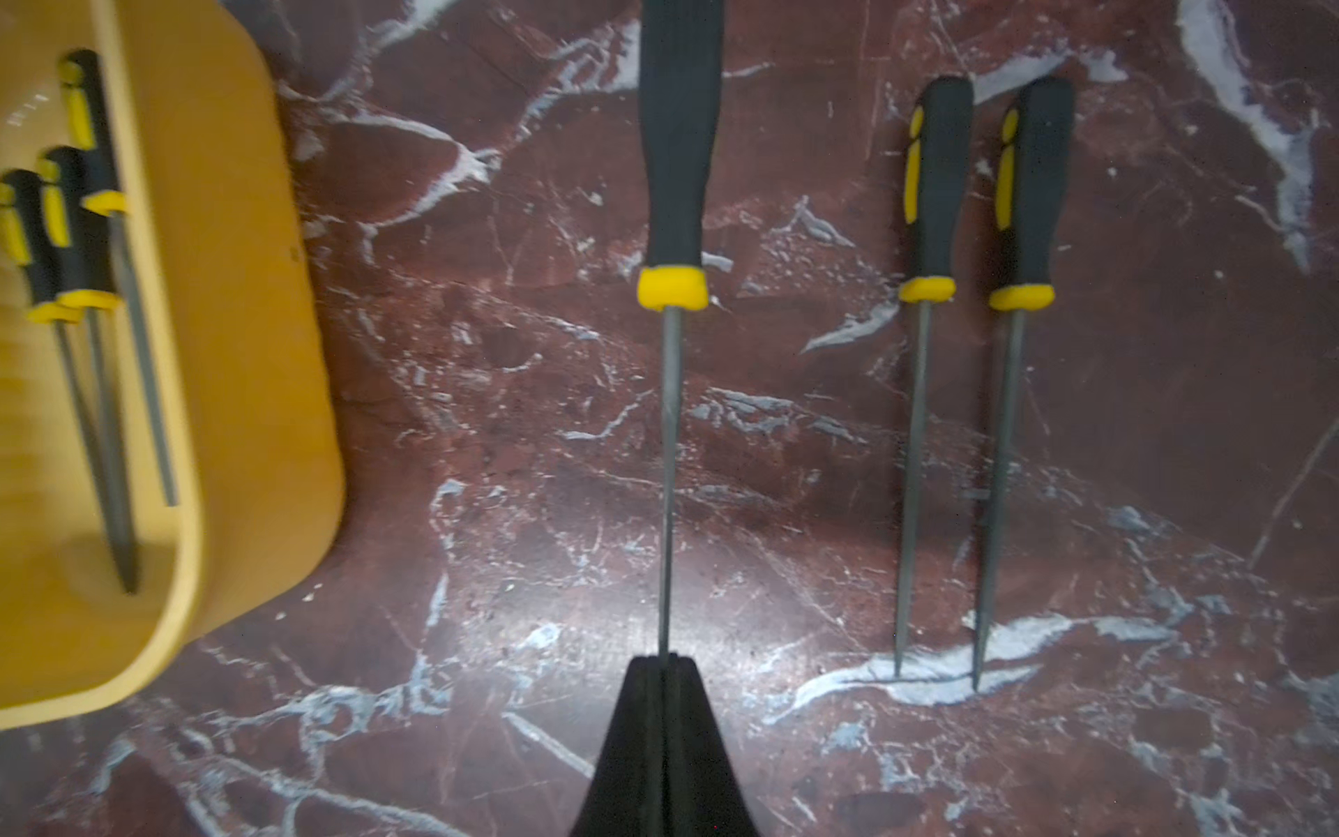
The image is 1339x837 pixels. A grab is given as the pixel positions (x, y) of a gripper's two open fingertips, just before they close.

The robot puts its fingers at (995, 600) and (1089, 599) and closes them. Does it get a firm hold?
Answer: No

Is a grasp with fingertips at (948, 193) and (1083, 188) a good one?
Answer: No

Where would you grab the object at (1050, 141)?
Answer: [[962, 368], [1050, 371]]

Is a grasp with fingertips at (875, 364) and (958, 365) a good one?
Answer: Yes

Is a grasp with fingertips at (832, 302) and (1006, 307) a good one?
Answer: No

